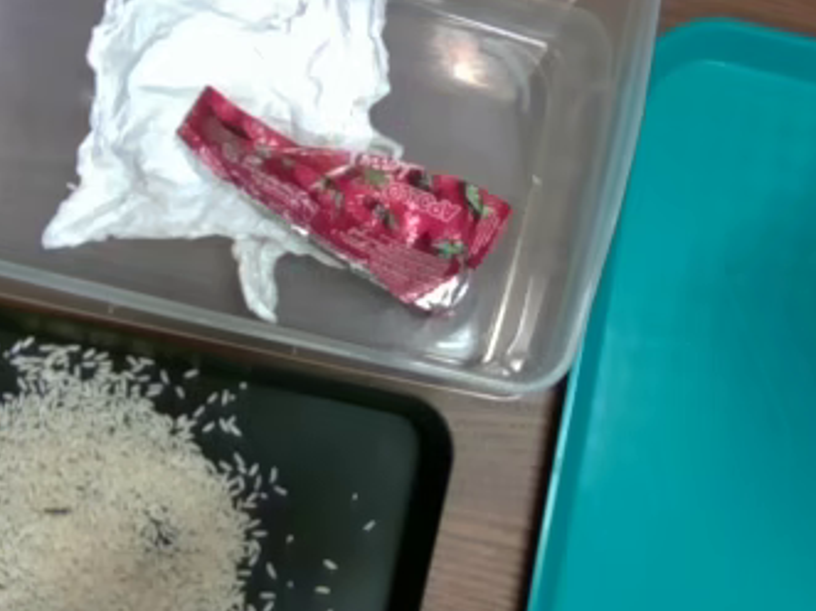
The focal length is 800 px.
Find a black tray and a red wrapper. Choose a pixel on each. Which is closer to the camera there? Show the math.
Black tray: at (356, 442), depth: about 37.5 cm
Red wrapper: at (412, 225), depth: about 33.8 cm
Compare the depths: 33.8 < 37.5
Closer: red wrapper
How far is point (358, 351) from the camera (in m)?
0.311
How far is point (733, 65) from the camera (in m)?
0.391
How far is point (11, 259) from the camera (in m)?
0.360
